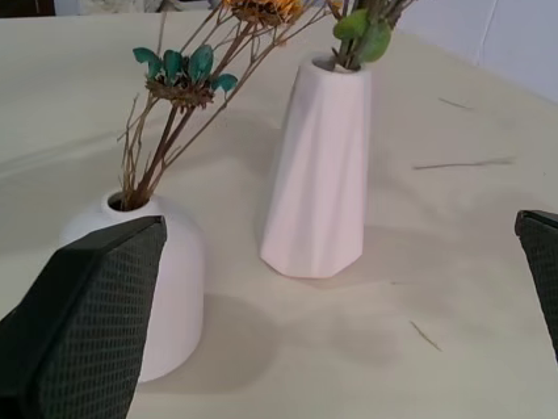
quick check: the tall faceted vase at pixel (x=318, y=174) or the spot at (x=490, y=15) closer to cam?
tall faceted vase at pixel (x=318, y=174)
